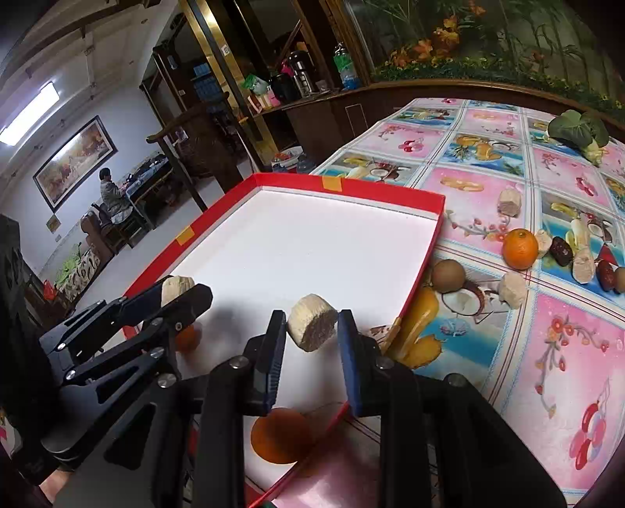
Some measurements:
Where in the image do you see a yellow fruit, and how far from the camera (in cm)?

(416, 324), 14 centimetres

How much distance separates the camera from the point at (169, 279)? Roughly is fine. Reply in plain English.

Approximately 15 centimetres.

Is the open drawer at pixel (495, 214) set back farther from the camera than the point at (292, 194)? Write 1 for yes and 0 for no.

No open drawer in view, so I can't say.

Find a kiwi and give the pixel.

(449, 275)

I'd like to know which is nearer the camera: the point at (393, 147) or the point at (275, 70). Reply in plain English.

Should be the point at (393, 147).

